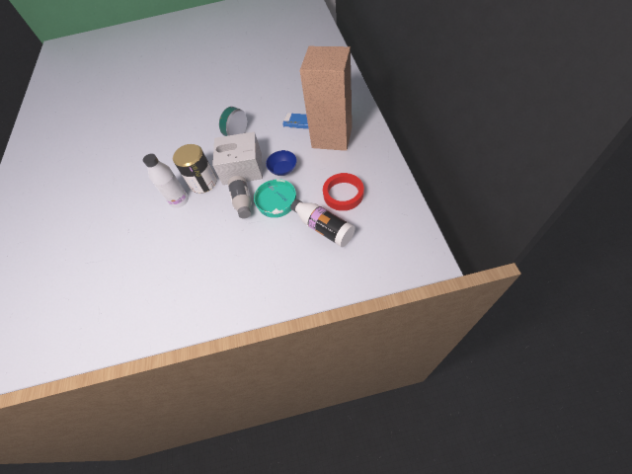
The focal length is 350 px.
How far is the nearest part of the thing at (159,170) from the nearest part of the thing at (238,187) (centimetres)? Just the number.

11.2

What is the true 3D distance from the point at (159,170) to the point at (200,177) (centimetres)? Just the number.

10.0

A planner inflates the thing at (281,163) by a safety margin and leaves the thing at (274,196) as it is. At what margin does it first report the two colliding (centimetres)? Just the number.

1.3

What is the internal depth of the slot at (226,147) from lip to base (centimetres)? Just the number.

2.3

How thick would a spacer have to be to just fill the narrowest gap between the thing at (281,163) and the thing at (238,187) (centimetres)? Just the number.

6.2

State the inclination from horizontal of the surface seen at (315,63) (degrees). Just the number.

0

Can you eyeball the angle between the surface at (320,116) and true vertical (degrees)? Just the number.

0

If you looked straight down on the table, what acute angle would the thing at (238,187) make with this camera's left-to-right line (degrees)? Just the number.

73

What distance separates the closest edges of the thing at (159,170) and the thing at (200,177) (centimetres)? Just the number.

1.5

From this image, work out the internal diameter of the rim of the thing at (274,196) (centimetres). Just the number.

10.1

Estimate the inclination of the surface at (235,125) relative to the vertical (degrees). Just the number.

0

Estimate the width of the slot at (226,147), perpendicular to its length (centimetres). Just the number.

2.7

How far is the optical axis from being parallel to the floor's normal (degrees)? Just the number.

32

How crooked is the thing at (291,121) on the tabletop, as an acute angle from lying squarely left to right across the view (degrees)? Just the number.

13

